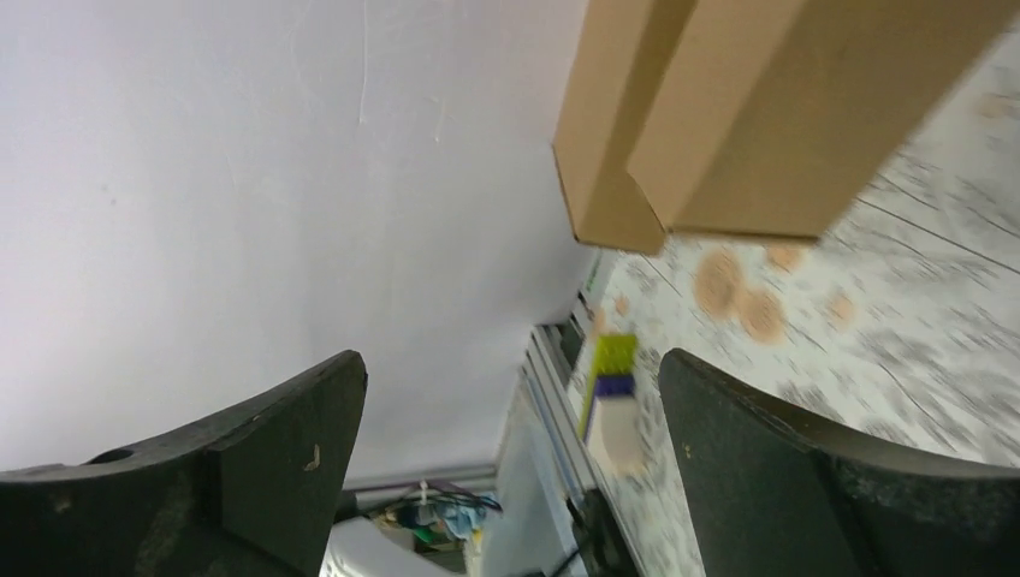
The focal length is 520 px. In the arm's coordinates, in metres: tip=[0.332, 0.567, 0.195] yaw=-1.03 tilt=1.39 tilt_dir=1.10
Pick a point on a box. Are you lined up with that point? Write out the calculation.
Box: pixel (805, 81)
Going straight down, the gripper lands at: (940, 353)
Offset right in the image: about 0.012 m, ignoring height (the point only appears left of the landing spot because of the viewpoint)
Offset up in the image: about 0.097 m
Image right, in the arm's axes = (cos(yaw), sin(yaw)) = (cos(-1.03), sin(-1.03)) = (0.515, -0.857)
Image up, in the arm's axes = (-sin(yaw), cos(yaw)) = (0.857, 0.515)
Move = offset right * image right + offset up * image up = 0.012 * (0.515, -0.857) + 0.097 * (0.857, 0.515) = (0.089, 0.040) m
Goal = tip + move = (0.332, 0.567) + (0.089, 0.040) = (0.421, 0.607) m
Distance to move = sqrt(0.089^2 + 0.040^2) = 0.098 m
Lined up (within 0.02 m)? 0.098 >= 0.02, so no
